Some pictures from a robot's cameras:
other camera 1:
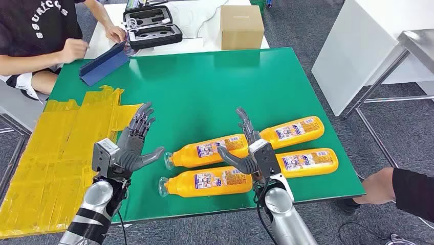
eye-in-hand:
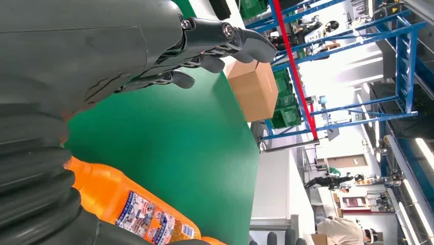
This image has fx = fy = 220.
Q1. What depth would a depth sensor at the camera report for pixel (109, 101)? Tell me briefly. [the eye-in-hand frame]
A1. Relative to the camera, pixel (109, 101) sits at a depth of 35.3 cm.

